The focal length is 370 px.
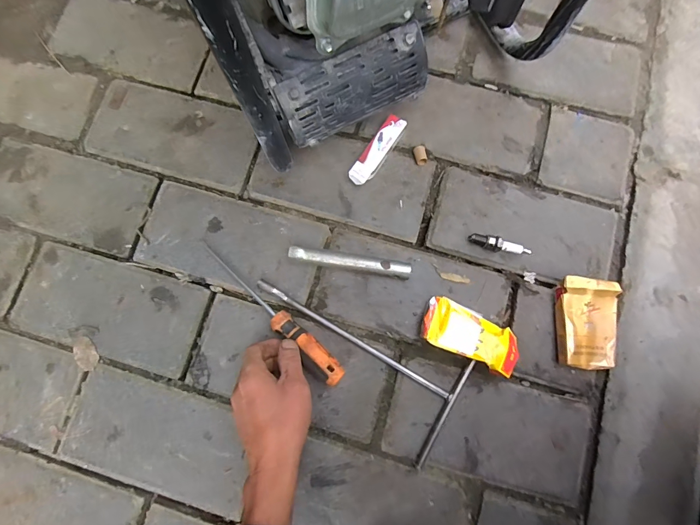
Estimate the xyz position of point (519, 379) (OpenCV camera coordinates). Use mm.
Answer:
(210, 144, 460)

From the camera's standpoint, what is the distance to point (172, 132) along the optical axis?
52.3cm

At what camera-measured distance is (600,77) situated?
0.53 meters

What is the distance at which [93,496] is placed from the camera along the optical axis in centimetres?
44.1

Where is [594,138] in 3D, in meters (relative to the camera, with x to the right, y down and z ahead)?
(0.339, -0.172, 0.515)

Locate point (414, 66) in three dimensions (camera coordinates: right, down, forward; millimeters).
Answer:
(69, -212, 401)

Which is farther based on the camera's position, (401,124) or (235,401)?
(401,124)

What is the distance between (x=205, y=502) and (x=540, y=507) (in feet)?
1.30

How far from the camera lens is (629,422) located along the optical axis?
44.9 cm

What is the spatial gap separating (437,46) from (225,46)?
406 millimetres

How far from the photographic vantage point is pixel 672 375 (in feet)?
1.51

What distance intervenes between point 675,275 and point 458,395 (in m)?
0.33

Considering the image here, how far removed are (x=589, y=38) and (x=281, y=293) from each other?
57.8 cm

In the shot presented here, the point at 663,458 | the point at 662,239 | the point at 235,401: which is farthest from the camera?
the point at 662,239

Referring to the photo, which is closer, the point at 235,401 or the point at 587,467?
the point at 235,401

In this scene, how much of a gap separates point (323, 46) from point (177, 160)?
284 mm

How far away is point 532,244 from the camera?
1.597 feet

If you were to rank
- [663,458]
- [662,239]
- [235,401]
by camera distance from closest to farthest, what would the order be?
[235,401]
[663,458]
[662,239]

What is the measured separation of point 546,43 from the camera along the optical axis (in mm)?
439

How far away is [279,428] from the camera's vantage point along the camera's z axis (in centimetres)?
34.4

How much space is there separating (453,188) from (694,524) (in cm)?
48.6

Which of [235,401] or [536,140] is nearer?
[235,401]

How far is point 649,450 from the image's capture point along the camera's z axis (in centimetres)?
44.2
